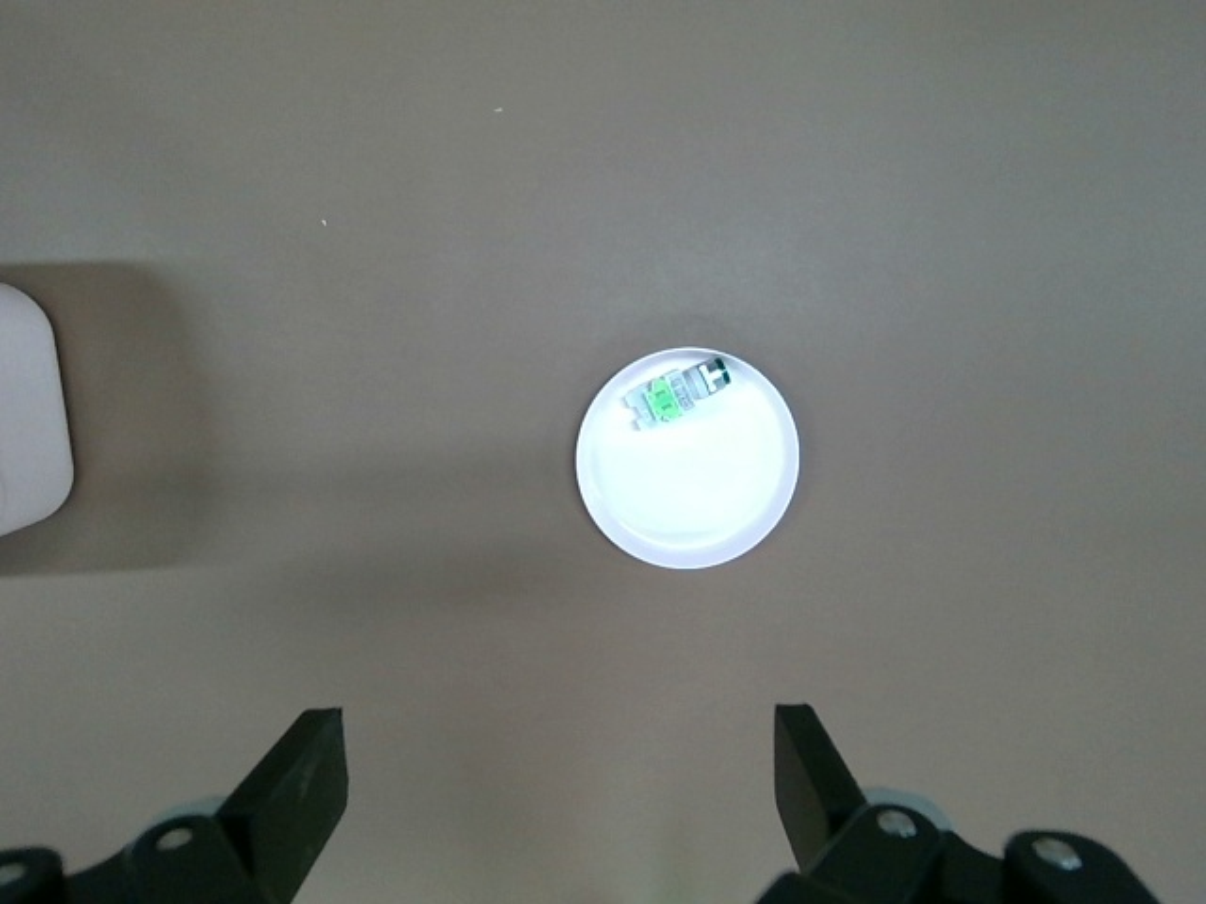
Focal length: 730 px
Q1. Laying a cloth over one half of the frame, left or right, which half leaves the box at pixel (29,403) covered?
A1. left

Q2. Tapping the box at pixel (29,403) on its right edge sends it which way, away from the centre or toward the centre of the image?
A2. away from the centre

